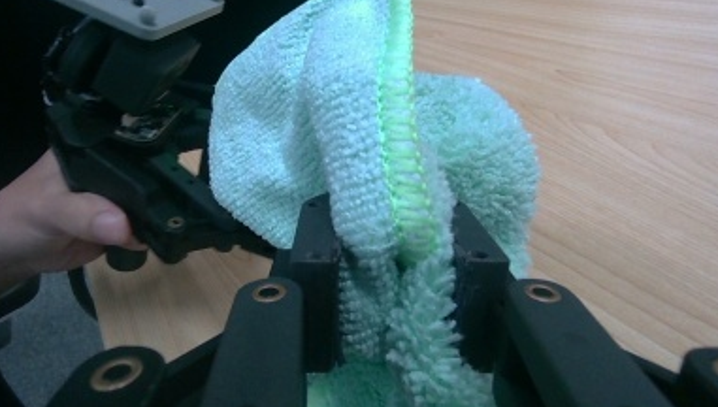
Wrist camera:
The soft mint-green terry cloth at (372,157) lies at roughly 85 millimeters from the camera.
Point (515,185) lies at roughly 106 millimeters from the camera.
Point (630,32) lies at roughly 362 millimeters from the camera.
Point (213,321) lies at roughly 237 millimeters from the camera.
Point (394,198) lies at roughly 83 millimeters from the camera.
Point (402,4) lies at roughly 102 millimeters from the camera.
